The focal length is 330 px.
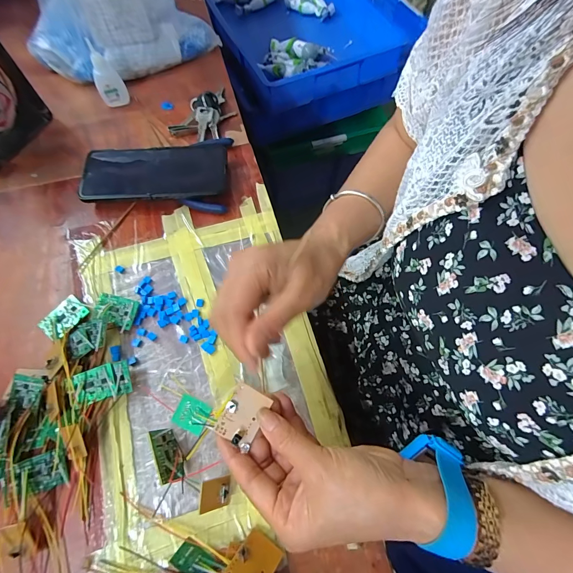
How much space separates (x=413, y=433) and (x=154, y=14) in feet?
2.140

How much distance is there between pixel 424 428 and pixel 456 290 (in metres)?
0.154

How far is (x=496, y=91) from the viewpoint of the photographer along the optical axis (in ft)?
0.601

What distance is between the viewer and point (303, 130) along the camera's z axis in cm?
95.6

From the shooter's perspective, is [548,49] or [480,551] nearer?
[548,49]

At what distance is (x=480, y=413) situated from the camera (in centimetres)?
20.8

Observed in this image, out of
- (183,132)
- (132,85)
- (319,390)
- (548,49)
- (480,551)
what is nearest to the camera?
(548,49)

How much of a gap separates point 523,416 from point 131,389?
0.309 meters

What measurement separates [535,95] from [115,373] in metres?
0.368

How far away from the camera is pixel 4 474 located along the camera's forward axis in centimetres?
27.7

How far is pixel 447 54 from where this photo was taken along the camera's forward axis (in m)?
0.230

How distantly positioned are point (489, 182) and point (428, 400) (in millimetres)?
198

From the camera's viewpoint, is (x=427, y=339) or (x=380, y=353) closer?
(x=427, y=339)

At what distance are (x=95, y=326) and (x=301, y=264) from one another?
0.233 meters

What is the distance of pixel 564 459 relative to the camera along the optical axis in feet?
0.557

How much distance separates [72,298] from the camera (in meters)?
0.351

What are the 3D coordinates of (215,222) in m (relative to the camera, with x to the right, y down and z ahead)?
(-0.087, -0.079, 0.402)

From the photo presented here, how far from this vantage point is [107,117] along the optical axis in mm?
489

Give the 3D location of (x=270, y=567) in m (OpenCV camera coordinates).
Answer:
(-0.012, 0.215, 0.251)

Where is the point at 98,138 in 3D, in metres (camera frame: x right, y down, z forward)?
(-0.267, -0.210, 0.464)

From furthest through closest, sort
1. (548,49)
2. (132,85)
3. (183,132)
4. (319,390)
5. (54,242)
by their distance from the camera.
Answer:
1. (132,85)
2. (183,132)
3. (54,242)
4. (319,390)
5. (548,49)

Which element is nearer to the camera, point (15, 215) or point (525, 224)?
point (525, 224)

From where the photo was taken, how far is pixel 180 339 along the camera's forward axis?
1.107 ft
